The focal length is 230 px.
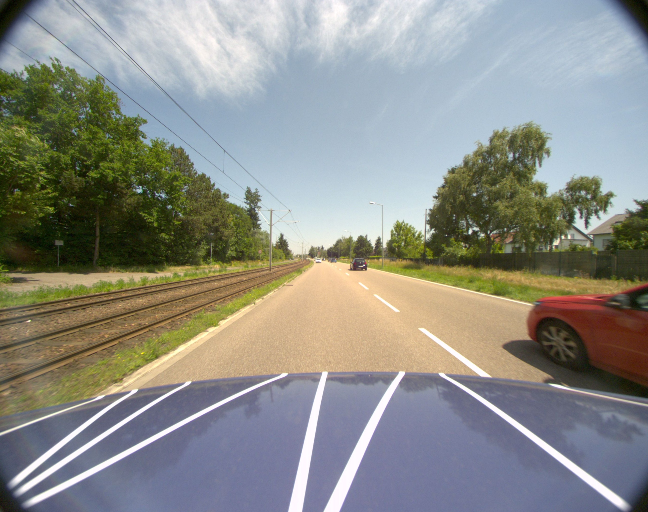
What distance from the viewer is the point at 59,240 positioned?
20.3 m

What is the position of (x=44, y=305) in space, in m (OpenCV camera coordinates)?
(-9.68, 1.61, 7.84)

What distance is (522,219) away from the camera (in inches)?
782

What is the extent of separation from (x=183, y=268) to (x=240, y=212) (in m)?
19.8

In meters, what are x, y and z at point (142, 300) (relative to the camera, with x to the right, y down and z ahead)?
(-7.26, 1.68, 9.02)

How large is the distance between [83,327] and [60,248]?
24134 mm

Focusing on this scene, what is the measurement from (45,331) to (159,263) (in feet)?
85.1

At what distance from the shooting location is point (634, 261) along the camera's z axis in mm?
13286

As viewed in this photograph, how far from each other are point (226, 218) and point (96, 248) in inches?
597

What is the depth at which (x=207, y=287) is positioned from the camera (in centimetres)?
1296

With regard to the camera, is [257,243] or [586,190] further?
[257,243]

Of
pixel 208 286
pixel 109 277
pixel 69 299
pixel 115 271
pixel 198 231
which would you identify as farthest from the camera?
pixel 198 231

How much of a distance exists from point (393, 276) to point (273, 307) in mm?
14259

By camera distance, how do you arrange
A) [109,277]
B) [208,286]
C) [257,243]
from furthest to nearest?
[257,243], [109,277], [208,286]

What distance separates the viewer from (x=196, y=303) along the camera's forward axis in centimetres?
886

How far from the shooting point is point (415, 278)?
55.5 ft

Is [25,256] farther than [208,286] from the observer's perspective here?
Yes

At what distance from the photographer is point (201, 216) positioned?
96.5 feet

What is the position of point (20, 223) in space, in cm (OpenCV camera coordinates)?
(-1736, -202, 1298)

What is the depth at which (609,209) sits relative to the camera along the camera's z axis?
20004 millimetres

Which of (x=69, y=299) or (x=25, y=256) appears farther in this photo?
(x=25, y=256)

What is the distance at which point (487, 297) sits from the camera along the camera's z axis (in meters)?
9.16

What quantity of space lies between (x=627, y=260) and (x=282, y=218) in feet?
88.6
